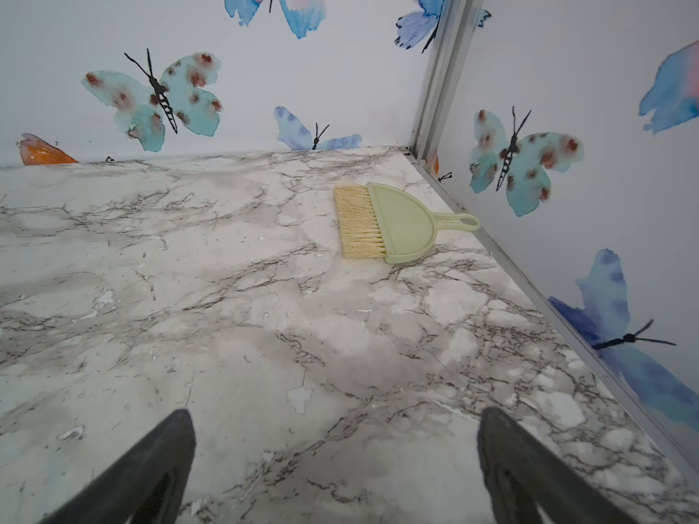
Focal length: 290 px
The camera sees point (17, 315) at a depth of 19 cm.
The camera sees point (468, 57) at a depth of 39 cm.
The camera sees point (376, 185) at a depth of 36 cm.
The camera sees point (295, 462) at a depth of 16 cm.
The camera sees point (641, 164) at a depth of 25 cm.
The camera sees point (28, 151) at a depth of 33 cm.
The estimated distance from point (295, 462) to point (28, 151) is 46 cm.
Along the camera's viewing axis, point (235, 214) is 30 cm out.
